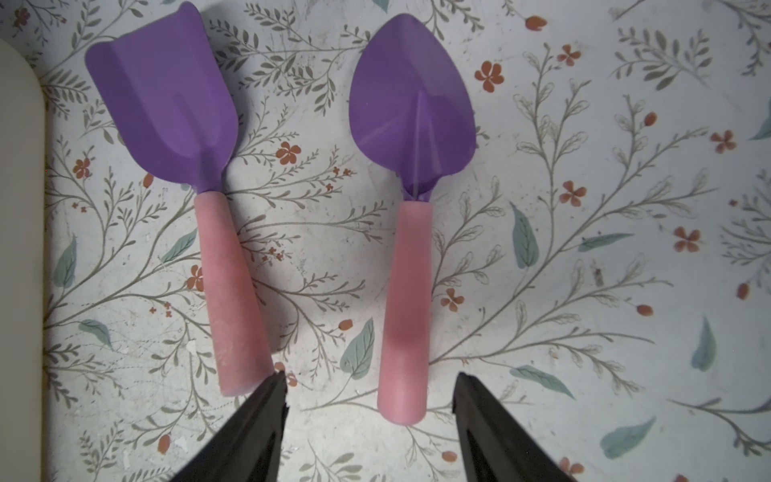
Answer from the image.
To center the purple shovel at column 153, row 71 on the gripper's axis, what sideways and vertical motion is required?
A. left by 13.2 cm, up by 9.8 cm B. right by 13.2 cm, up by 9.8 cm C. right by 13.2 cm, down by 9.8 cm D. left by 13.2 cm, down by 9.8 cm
A

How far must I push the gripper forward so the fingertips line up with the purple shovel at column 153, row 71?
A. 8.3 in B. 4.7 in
B

